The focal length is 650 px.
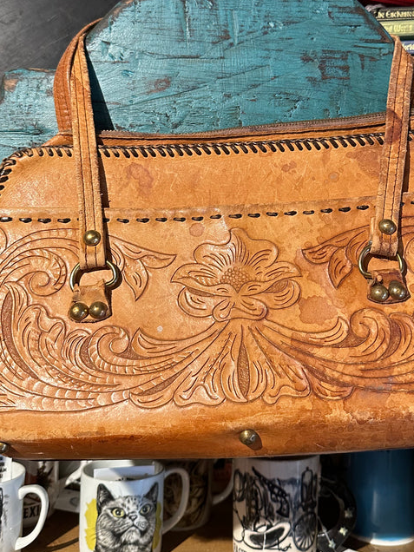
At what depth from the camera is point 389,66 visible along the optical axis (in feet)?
1.94

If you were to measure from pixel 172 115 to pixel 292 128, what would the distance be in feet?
0.39

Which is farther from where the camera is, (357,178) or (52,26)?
(52,26)

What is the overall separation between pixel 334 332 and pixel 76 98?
0.97 ft

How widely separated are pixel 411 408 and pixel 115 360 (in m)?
0.23

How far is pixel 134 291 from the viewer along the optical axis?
525 millimetres

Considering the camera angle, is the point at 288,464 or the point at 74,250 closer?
the point at 74,250

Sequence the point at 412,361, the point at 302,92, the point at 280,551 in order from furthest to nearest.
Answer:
1. the point at 280,551
2. the point at 302,92
3. the point at 412,361

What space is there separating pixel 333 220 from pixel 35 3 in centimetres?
74

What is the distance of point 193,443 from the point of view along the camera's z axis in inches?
20.4

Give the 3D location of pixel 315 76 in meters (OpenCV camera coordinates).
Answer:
(0.10, -0.19, 0.59)

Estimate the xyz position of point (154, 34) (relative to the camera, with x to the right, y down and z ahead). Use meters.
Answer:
(-0.05, -0.22, 0.59)

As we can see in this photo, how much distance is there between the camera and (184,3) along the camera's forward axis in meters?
0.58

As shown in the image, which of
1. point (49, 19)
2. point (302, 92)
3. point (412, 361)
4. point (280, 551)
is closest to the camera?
point (412, 361)

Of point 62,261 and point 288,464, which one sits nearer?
point 62,261

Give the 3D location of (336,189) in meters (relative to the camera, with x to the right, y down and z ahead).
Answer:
(0.11, -0.07, 0.52)

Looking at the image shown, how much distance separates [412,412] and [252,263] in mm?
167

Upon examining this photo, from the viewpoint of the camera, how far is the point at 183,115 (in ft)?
1.95

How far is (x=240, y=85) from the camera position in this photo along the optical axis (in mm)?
591

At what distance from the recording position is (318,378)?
0.50m

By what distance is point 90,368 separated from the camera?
0.52 meters

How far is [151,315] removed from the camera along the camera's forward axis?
521 mm

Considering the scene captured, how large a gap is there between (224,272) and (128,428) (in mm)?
137
